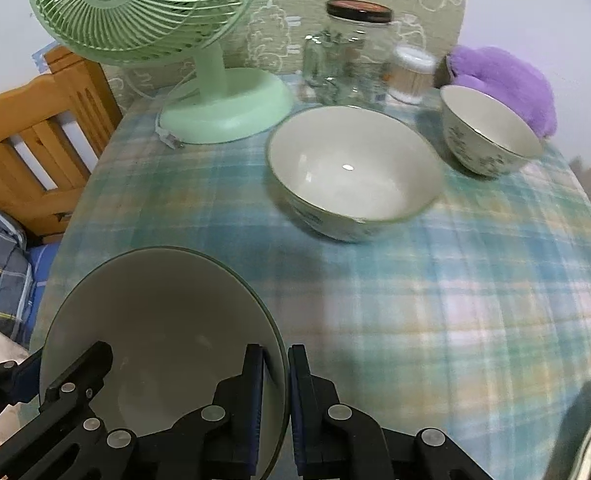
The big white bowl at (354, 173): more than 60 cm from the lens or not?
Nope
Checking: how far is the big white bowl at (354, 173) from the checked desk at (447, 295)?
About 12.5 cm
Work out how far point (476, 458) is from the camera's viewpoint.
About 14.4 cm
